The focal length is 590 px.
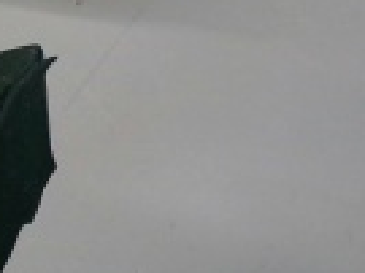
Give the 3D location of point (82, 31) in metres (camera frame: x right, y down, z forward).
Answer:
(-0.053, -0.057, 0.310)

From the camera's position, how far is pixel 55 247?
22.3cm

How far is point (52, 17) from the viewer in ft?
1.066

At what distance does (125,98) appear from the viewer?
0.884 feet

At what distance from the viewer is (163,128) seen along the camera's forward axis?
0.252 metres

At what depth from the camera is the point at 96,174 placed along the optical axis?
0.797ft

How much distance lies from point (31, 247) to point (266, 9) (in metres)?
0.159

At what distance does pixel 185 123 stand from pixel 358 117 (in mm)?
71

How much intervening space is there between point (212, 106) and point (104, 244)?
75 millimetres

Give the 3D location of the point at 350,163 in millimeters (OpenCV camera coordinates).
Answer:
(63, 10, 221)

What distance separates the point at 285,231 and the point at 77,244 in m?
0.076

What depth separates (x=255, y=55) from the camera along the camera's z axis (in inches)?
10.65

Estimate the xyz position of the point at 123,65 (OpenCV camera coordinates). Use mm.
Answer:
(-29, -35, 284)

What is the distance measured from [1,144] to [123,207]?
5.98 inches

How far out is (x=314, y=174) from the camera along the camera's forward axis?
0.222 metres

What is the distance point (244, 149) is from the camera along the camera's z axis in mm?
236

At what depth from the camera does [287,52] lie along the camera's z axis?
0.268 m
